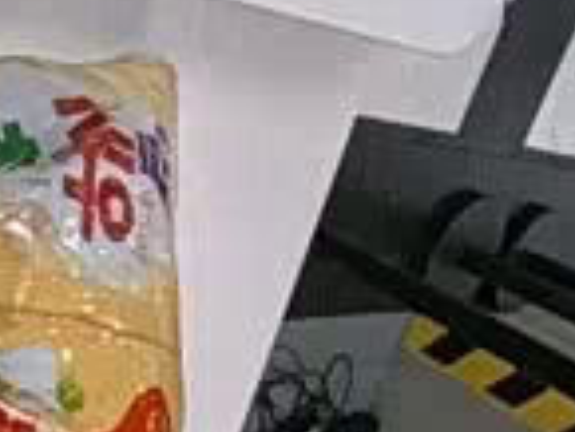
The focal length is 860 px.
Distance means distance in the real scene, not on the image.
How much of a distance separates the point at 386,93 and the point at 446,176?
391 millimetres

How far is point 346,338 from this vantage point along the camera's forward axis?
6.891 ft

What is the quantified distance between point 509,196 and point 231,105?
6.696 ft

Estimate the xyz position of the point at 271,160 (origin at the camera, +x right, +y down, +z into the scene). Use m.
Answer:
(-0.010, -0.029, 0.465)

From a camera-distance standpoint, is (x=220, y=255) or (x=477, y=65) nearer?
(x=220, y=255)

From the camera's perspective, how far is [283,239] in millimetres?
511

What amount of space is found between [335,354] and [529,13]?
0.87m

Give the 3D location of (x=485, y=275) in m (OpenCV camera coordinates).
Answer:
(0.461, 0.148, 2.196)

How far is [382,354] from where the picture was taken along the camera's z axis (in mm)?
2255

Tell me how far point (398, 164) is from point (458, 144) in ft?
0.69

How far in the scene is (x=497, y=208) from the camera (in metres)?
2.28

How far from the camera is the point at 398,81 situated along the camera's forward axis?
180.7 cm

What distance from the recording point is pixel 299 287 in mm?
1854

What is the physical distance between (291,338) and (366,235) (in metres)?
0.28

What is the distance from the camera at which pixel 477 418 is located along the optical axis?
7.032ft

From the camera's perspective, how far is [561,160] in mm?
2519

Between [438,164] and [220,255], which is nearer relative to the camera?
[220,255]

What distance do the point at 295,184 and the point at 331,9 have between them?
123 millimetres

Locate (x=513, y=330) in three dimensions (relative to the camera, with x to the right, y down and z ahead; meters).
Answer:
(0.318, 0.169, 1.323)

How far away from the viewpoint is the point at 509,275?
7.090 ft
